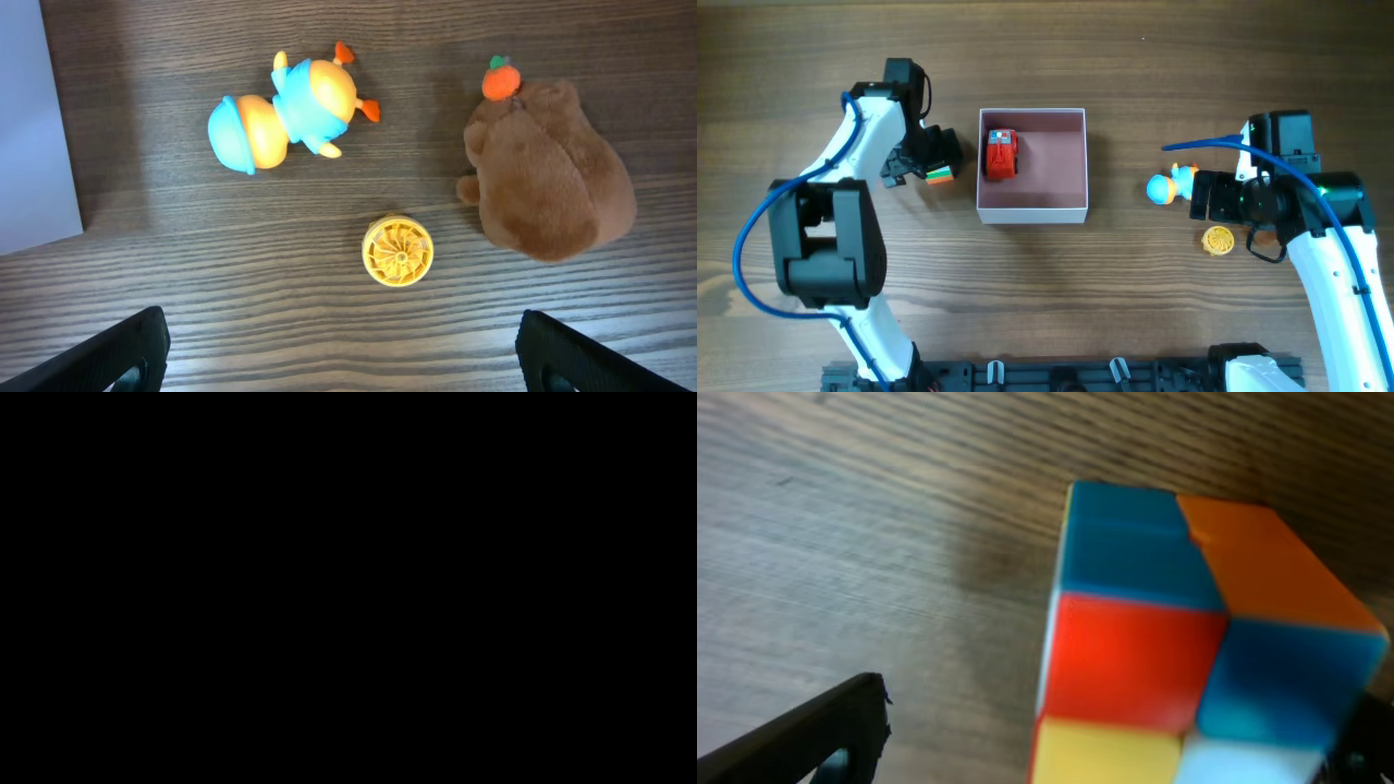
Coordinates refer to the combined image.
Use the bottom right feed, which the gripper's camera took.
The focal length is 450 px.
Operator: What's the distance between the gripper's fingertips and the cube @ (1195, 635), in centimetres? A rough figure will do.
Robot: 4
